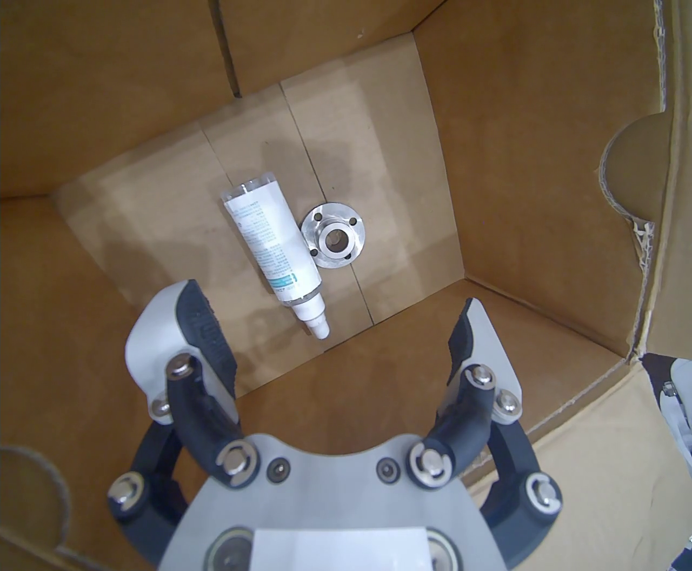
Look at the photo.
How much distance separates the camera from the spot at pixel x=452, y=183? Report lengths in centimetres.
Around 24 centimetres.
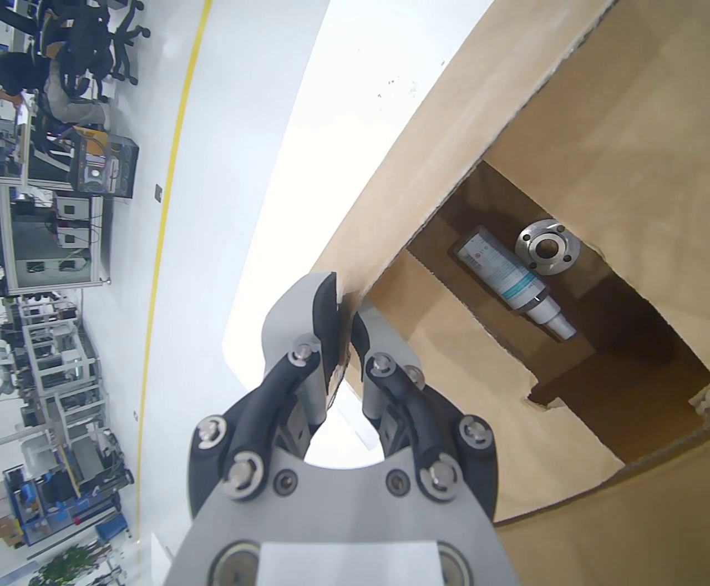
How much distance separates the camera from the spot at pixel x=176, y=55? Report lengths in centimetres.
Around 167 centimetres.
